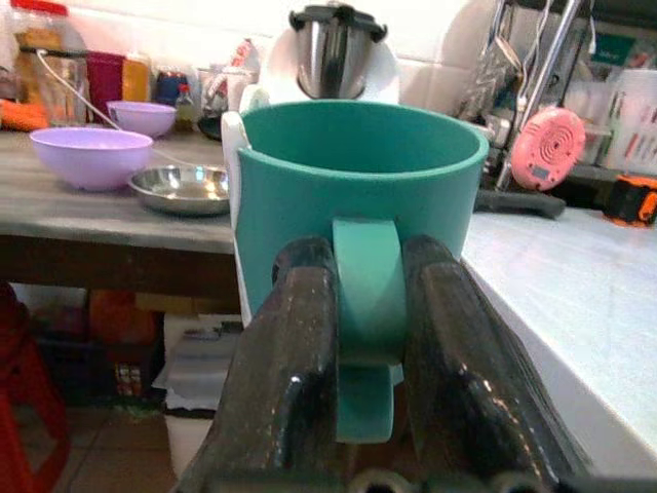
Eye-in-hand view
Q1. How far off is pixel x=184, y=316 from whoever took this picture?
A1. 102.1 cm.

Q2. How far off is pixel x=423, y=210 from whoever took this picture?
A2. 9.6 cm.

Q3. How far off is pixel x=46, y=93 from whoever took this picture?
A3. 76.4 cm.

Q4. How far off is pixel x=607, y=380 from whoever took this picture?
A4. 30.7 cm.

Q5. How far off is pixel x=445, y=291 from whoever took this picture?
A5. 7.1 cm.

